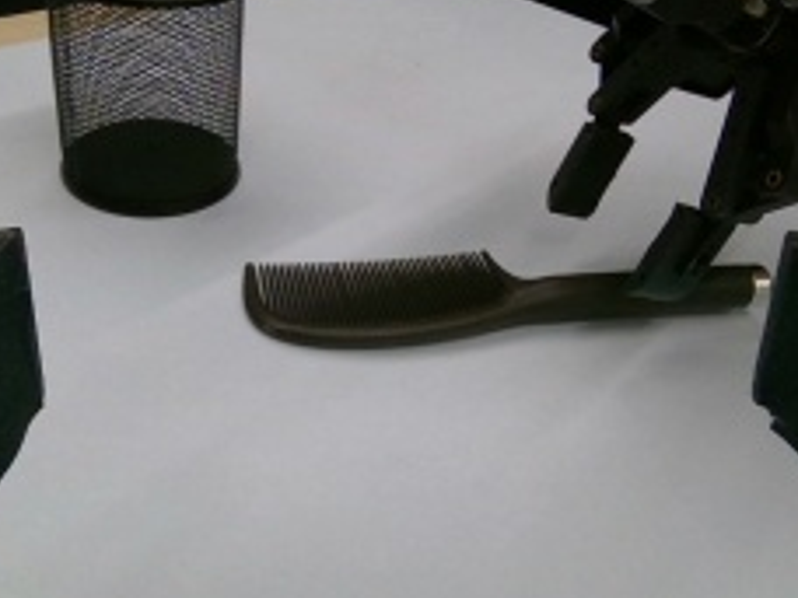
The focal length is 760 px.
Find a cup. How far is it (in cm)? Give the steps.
Pixel: (166, 169)
Opposite edges: (54, 75), (239, 75)
Apparent size = 239 - 54 = 185 px
True size ~ 7.5 cm
Depth = focal length * true size / apparent size = 760 * 7.5 / 185 = 30.8 cm
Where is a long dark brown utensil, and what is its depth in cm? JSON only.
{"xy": [435, 299], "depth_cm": 30.4}
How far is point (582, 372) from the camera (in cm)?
28.9
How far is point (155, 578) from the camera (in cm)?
20.2
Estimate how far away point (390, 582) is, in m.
0.21
